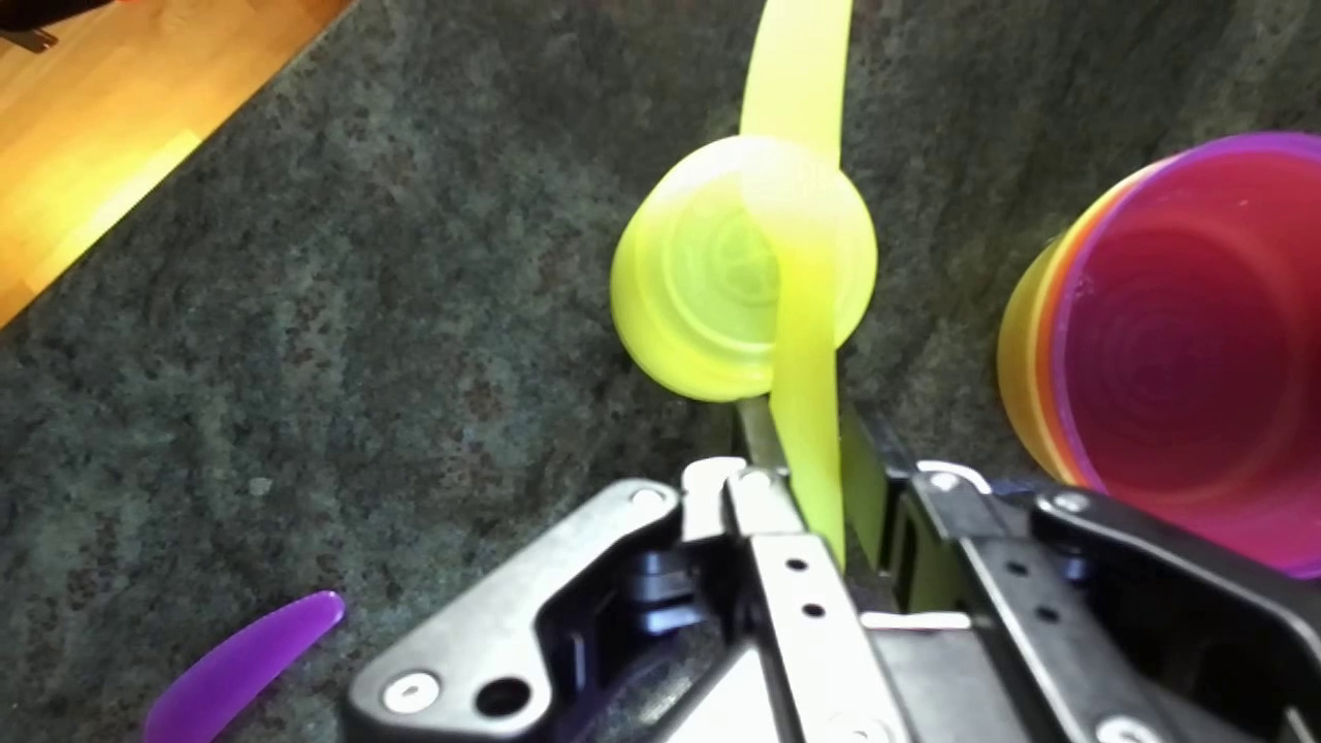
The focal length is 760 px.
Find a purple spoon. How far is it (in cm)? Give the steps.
Location: (237, 661)
Edge pixels: (219, 644), (262, 690)
Size in the image = sqrt((262 - 219)^2 + (690 - 644)^2) = 63 px
Physical size ≈ 2.1 cm
Depth = focal length * physical size / size in the image = 760 * 2.1 / 63 = 25.3 cm
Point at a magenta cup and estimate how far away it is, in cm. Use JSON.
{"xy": [1207, 352], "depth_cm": 24.8}
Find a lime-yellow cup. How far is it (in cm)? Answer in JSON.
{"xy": [737, 265], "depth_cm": 17.5}
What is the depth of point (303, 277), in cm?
25.2
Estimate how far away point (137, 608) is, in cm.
25.1
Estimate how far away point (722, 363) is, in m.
0.183
